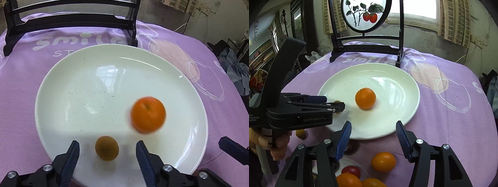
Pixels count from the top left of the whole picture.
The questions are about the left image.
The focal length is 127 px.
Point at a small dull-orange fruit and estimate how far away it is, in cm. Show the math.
Position in the image: (106, 148)
Endpoints: (98, 156), (115, 140)
Size in pixels = sqrt((115 - 98)^2 + (156 - 140)^2) = 23 px
Actual size: about 2.5 cm
Distance = focal length * actual size / size in pixels = 127 * 2.5 / 23 = 13.8 cm
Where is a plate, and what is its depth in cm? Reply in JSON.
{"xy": [72, 104], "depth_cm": 17.6}
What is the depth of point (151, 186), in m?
0.070
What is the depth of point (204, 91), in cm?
24.1
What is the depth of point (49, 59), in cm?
22.2
